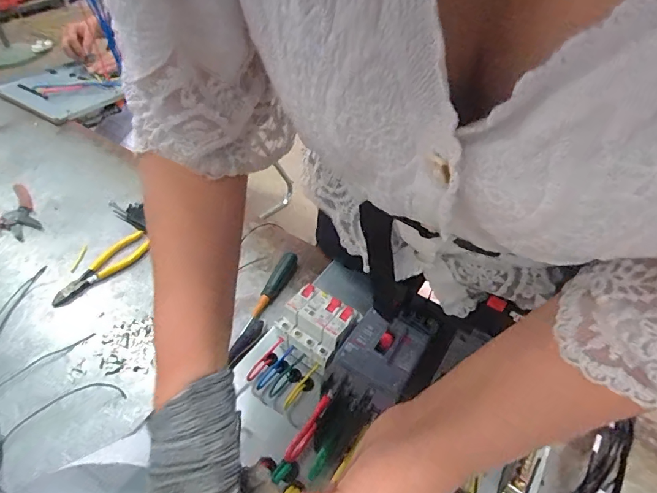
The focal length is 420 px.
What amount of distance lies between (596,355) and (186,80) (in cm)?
27.0

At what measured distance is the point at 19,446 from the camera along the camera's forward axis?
41.7 centimetres

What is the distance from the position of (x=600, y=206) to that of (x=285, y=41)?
14.2 centimetres

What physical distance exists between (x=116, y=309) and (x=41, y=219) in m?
0.280

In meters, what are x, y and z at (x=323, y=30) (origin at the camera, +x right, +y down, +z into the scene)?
(-0.003, -0.086, 0.167)

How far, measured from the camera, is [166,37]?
0.198m

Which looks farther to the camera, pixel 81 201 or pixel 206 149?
pixel 81 201

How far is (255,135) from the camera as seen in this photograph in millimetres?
309

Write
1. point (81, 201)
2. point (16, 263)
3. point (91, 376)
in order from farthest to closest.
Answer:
point (81, 201) → point (16, 263) → point (91, 376)

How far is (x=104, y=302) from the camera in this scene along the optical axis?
1.869 feet

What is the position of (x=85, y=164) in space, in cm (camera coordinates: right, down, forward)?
(-50.9, -17.1, 82.9)

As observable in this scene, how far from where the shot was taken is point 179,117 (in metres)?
0.237

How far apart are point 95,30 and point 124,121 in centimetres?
32.6

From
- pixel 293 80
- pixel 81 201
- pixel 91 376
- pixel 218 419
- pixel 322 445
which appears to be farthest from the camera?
pixel 81 201

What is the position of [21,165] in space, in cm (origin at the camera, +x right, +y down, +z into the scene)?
(-64.1, -16.8, 81.3)

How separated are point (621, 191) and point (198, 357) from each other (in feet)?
0.794

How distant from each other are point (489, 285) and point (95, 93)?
3.727 ft

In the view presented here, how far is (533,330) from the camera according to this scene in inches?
10.76

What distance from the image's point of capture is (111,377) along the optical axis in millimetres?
491

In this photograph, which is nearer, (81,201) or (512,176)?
(512,176)

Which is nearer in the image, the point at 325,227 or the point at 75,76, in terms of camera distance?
the point at 325,227

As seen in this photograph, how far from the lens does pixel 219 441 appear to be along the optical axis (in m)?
0.242

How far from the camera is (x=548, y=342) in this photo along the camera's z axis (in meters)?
0.259
